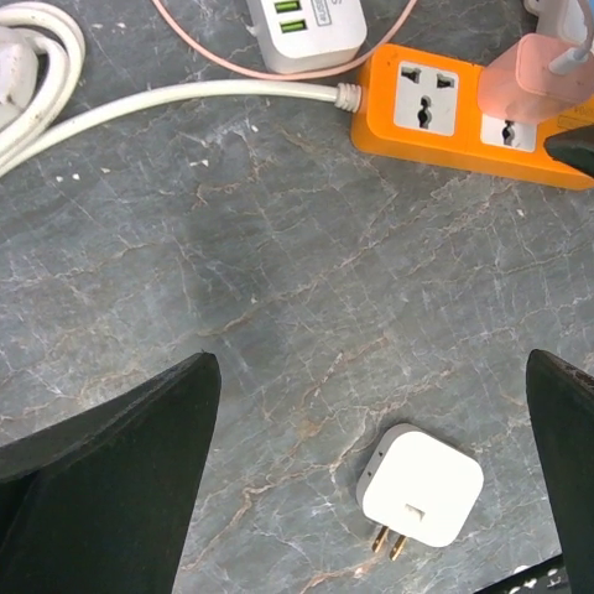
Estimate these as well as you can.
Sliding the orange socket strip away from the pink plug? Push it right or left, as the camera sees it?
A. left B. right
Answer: A.
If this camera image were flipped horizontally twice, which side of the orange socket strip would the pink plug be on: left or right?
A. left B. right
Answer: B.
